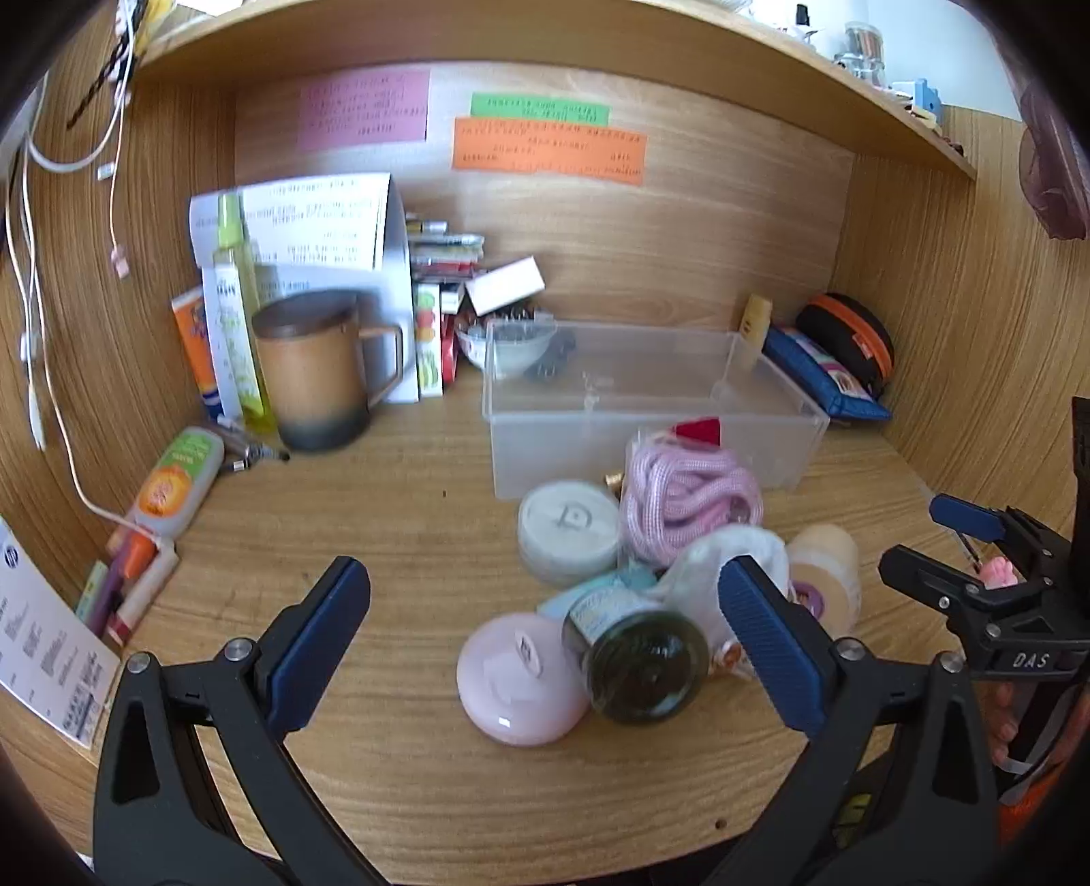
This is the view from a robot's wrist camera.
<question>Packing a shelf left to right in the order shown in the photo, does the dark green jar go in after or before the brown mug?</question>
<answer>After.</answer>
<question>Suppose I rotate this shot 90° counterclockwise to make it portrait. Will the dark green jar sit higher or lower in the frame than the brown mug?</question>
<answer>Higher.</answer>
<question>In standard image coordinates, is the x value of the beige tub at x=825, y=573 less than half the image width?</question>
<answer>No.</answer>
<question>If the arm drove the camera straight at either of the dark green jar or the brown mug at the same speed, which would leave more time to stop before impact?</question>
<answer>The brown mug.</answer>
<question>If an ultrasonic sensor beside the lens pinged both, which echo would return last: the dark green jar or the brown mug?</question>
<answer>The brown mug.</answer>
